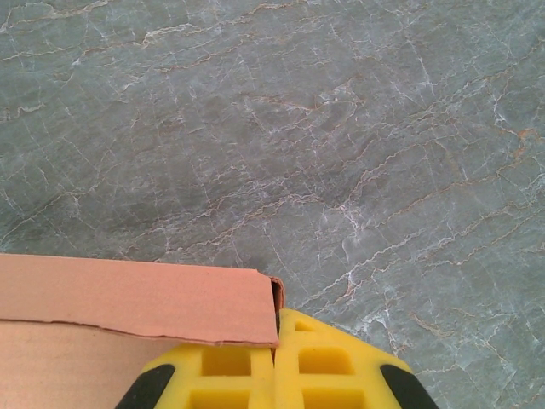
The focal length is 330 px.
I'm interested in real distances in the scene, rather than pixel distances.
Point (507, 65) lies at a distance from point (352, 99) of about 13.3 cm.
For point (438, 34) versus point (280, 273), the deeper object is point (438, 34).
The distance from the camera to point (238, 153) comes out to 22.3 cm.
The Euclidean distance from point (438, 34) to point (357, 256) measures 19.0 cm.
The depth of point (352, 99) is 24.1 cm.
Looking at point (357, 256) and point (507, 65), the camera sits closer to point (357, 256).
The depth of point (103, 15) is 23.6 cm.
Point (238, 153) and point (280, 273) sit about 8.3 cm from each other.
